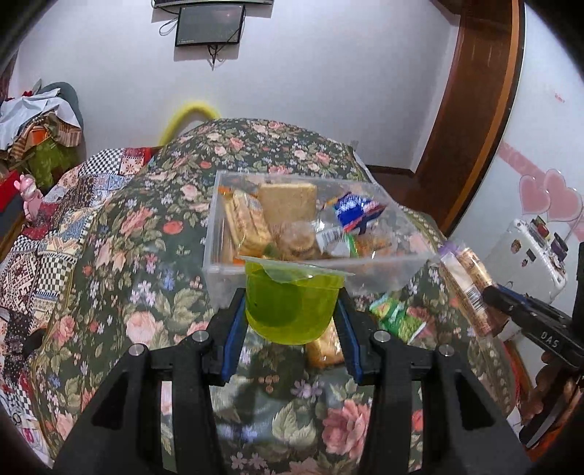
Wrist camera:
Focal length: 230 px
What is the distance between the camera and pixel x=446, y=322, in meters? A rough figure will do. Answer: around 0.25 m
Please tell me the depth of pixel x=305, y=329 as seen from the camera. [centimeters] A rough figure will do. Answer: around 9 cm
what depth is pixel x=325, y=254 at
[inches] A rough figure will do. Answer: around 8 in
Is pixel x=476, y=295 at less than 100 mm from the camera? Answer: no
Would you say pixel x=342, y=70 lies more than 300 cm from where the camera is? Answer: no
